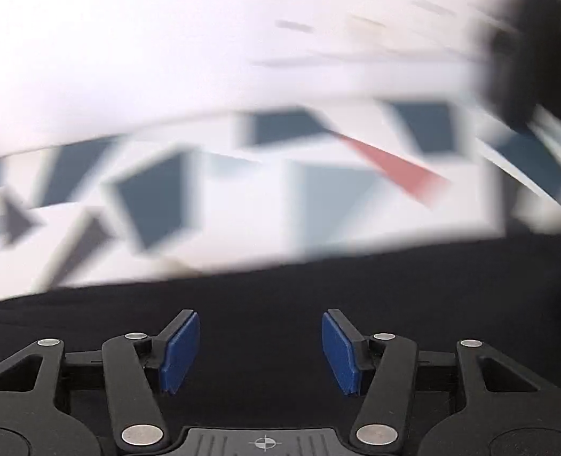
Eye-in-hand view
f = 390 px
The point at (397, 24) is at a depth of 42.3 cm.
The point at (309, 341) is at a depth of 29.0 cm.
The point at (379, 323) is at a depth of 29.4 cm.
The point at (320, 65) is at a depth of 46.2 cm.
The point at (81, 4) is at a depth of 35.8 cm.
